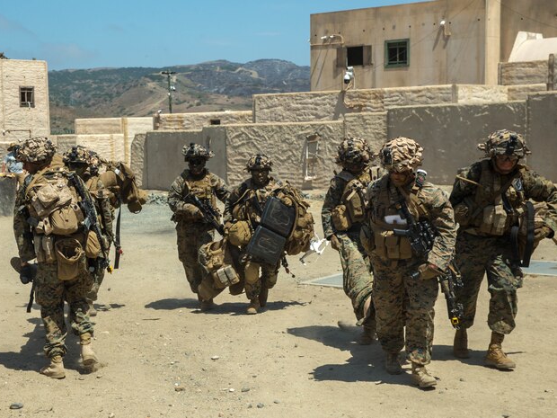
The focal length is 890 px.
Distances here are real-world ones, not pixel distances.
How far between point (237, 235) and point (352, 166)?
159 centimetres

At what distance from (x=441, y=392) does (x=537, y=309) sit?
2948 mm

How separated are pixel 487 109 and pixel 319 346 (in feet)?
36.3

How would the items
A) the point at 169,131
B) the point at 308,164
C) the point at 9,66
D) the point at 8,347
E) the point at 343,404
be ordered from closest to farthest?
the point at 343,404 < the point at 8,347 < the point at 308,164 < the point at 169,131 < the point at 9,66

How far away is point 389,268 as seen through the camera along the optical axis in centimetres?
622

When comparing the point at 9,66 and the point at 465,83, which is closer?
the point at 465,83

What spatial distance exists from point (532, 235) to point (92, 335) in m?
3.45

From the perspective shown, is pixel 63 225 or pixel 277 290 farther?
pixel 277 290

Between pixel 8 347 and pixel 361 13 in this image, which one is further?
pixel 361 13

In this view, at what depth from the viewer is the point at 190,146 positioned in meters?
9.59

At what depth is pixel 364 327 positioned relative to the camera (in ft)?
24.7

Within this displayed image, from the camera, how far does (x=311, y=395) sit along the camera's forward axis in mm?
6171

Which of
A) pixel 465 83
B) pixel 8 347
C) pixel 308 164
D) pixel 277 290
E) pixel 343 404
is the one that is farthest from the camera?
pixel 465 83

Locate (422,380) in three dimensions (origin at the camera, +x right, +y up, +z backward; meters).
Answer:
(0.98, -1.16, -6.03)

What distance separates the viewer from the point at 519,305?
882 cm

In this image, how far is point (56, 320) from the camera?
678cm

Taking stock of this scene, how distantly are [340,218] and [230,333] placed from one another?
1504 mm

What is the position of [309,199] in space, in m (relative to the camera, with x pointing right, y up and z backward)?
(0.69, 0.22, -19.98)

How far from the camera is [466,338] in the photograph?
6.90m

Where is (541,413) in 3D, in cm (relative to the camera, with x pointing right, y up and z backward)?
(165, -128, -560)

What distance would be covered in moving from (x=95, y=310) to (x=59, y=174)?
9.74 ft

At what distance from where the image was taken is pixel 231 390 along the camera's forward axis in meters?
6.41

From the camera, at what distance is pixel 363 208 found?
7.79m
